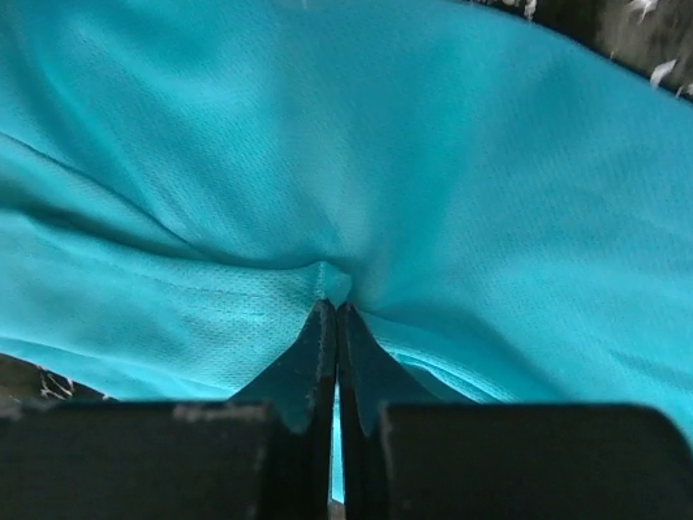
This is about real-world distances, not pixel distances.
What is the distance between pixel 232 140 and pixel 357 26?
47 mm

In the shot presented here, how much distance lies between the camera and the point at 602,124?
11.9cm

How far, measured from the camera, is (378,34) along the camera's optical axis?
122 millimetres

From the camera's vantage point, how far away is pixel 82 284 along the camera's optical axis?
0.182 metres

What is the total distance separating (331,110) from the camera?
13.4cm

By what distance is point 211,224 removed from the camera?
0.156m

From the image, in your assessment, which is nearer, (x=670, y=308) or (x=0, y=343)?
(x=670, y=308)

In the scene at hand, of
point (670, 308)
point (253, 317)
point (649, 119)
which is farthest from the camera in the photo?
point (253, 317)

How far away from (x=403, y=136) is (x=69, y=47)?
0.325 feet

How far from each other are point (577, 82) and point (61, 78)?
142 mm

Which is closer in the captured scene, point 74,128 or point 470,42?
point 470,42

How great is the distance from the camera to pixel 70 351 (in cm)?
19.9

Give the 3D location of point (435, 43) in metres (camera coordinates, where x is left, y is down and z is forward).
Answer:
(-0.021, -0.052, 0.120)

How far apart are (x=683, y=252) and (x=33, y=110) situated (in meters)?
0.188

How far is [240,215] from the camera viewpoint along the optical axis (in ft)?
0.502

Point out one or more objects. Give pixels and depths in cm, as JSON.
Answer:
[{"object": "teal t-shirt", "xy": [442, 163], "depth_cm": 13.4}]

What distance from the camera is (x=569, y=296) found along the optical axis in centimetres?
14.2

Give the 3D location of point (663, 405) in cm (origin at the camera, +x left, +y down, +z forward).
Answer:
(-9.6, 4.4, 15.5)
